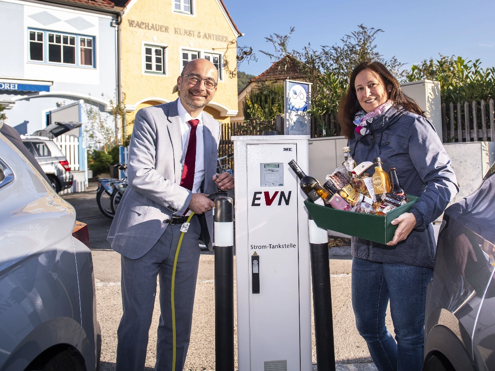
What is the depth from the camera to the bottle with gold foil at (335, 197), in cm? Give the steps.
Edge pixels: (325, 181), (348, 210)
Actual size across the view ≈ 17.9 cm
Apparent size = sqrt((348 - 325)^2 + (210 - 181)^2) = 37 px
Focal length ≈ 440 px
Distance = focal length * actual size / apparent size = 440 * 17.9 / 37 = 212.9 cm
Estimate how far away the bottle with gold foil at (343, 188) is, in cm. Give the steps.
Edge pixels: (333, 173), (356, 203)
Actual size across the view ≈ 18.5 cm
Apparent size = sqrt((356 - 333)^2 + (203 - 173)^2) = 38 px
Distance = focal length * actual size / apparent size = 440 * 18.5 / 38 = 214.2 cm
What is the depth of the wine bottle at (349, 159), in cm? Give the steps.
Edge pixels: (343, 147), (352, 172)
Actual size across the view ≈ 13.3 cm
Apparent size = sqrt((352 - 343)^2 + (172 - 147)^2) = 27 px
Distance = focal length * actual size / apparent size = 440 * 13.3 / 27 = 216.7 cm
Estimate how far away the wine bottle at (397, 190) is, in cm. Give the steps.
Edge pixels: (390, 169), (403, 204)
Actual size across the view ≈ 17.4 cm
Apparent size = sqrt((403 - 390)^2 + (204 - 169)^2) = 37 px
Distance = focal length * actual size / apparent size = 440 * 17.4 / 37 = 206.9 cm
